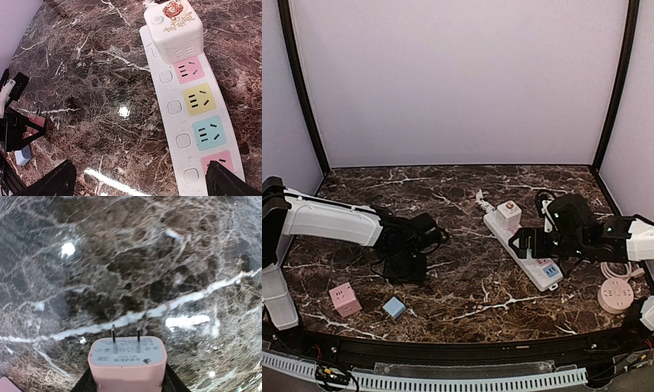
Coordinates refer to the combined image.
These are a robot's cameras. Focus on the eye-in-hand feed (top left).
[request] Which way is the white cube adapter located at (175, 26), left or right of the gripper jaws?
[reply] right
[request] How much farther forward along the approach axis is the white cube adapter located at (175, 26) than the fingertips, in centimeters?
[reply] 10.1
